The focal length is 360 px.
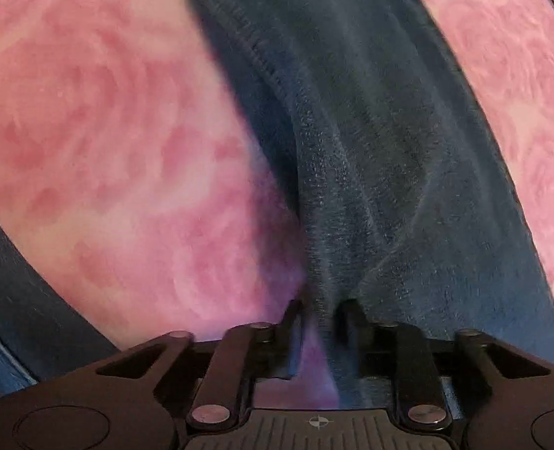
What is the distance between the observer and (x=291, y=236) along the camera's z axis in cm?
16.9

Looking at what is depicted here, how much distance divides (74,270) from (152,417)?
116 millimetres

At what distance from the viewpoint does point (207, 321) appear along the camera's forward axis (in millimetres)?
161

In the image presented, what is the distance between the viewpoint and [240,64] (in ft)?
0.50

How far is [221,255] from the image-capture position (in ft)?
0.54

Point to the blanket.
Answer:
[74,116]

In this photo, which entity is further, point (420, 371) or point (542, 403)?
point (420, 371)

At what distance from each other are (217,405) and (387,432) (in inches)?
1.16

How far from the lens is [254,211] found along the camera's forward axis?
0.553 ft

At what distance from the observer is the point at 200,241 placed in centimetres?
16.4

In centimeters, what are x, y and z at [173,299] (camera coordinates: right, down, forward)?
(-4.7, 3.4, 15.7)

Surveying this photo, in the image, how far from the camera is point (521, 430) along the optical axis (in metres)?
0.04

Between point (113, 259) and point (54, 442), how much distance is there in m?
0.12

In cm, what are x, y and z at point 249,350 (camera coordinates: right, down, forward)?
(-0.7, 2.9, 8.2)

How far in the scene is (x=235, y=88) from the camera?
152 millimetres
